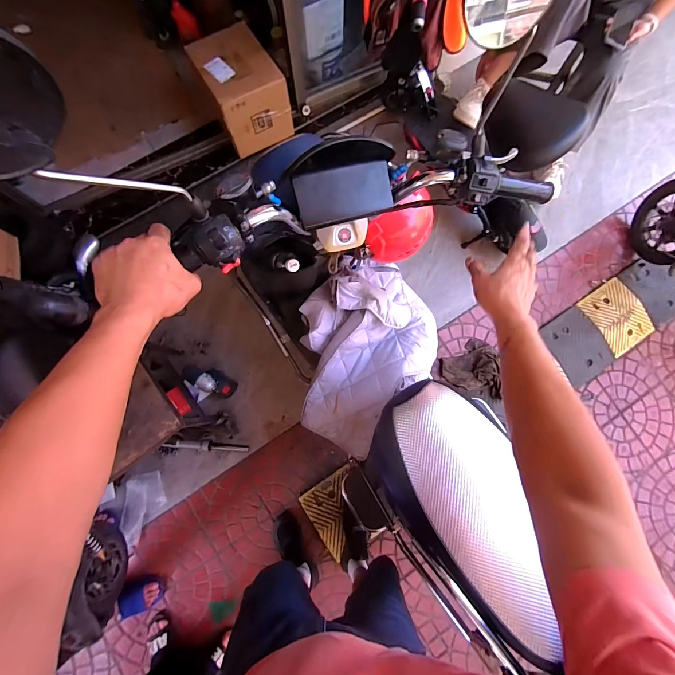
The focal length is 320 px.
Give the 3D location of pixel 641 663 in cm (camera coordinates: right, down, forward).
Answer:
(18.4, 19.7, 19.5)

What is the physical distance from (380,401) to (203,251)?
0.647m

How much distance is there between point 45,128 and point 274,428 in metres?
1.213

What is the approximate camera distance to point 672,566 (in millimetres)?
1362

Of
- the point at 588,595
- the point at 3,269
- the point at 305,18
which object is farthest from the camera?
the point at 305,18

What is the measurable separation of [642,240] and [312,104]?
1.618 m

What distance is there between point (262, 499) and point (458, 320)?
110.7 centimetres

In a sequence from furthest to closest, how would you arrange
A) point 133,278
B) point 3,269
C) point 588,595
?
point 3,269
point 133,278
point 588,595

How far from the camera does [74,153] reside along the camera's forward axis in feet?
5.004

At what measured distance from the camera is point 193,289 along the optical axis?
16.42 inches

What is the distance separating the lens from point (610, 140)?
157.9 cm

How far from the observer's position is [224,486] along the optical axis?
1.289m

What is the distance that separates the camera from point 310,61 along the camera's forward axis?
1438 millimetres

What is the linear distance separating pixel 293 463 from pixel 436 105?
5.405 feet

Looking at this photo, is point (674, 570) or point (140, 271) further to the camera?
point (674, 570)

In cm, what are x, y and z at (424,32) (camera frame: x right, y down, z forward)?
(26.2, -92.1, 97.3)

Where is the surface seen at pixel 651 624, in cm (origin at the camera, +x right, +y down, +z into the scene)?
(20.6, 18.8, 21.2)

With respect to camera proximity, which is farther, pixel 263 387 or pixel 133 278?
pixel 263 387

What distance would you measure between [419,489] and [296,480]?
0.744 meters

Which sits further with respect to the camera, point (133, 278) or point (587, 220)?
point (587, 220)

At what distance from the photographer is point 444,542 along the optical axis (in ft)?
2.185

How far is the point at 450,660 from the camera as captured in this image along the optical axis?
4.135 ft

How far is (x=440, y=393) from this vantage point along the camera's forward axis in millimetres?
797
